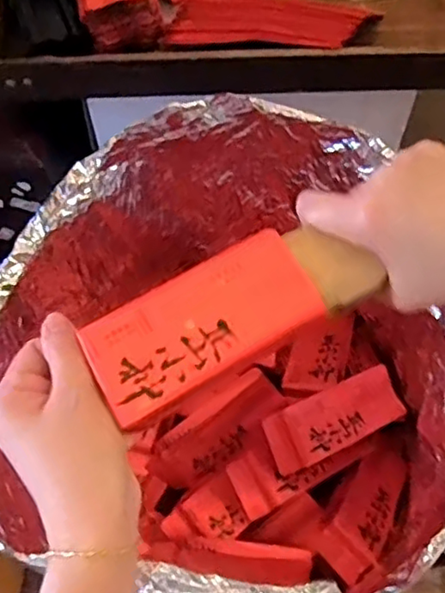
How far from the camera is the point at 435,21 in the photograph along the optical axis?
0.559 metres

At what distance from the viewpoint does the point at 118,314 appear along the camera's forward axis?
1.035 feet

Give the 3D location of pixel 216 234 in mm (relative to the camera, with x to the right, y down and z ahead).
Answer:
(-5, -61, 606)

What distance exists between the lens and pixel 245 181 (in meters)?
0.553

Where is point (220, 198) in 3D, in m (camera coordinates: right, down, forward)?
(-0.002, -0.091, 0.570)

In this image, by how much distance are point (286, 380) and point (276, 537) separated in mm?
151

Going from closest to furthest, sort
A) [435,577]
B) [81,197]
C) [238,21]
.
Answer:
[81,197] → [238,21] → [435,577]

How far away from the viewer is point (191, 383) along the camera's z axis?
301 millimetres

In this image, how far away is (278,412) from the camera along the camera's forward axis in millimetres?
545

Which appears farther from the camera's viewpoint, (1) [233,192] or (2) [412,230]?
(1) [233,192]

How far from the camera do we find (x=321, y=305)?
1.025 feet

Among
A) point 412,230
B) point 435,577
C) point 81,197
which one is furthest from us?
point 435,577

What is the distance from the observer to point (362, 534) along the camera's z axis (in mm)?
536

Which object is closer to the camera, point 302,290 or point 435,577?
point 302,290

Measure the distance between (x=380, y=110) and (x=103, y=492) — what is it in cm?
48.3

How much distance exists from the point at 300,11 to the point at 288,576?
18.60 inches

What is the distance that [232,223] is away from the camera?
598 millimetres

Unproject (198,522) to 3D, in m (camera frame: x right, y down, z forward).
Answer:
(-0.021, 0.205, 0.550)

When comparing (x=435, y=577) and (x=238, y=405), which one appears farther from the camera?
(x=435, y=577)

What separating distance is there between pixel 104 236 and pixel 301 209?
0.747ft

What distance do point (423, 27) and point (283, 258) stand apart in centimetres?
35.2

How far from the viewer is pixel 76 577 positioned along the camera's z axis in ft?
0.889

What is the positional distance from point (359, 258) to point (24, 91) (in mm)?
331
